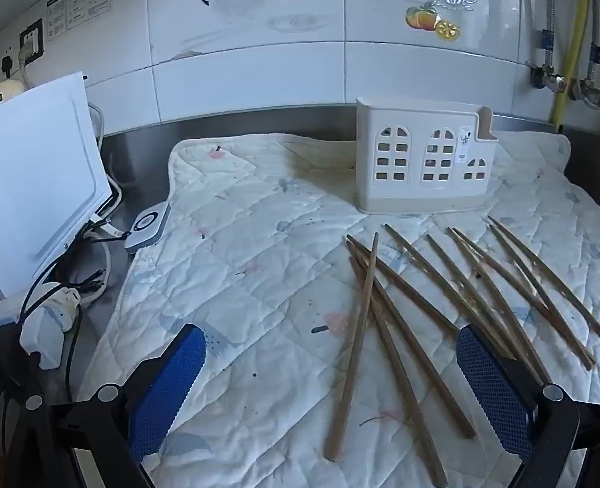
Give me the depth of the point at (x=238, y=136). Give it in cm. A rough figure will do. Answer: 48 cm.
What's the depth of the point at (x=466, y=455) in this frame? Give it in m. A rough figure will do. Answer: 0.15 m.
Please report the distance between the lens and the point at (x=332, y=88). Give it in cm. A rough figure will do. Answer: 46 cm.
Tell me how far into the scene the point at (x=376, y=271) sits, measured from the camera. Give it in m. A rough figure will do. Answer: 0.31 m.
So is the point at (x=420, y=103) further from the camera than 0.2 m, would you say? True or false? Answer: True.
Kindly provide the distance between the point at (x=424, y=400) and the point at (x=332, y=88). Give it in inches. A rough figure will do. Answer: 18 in.
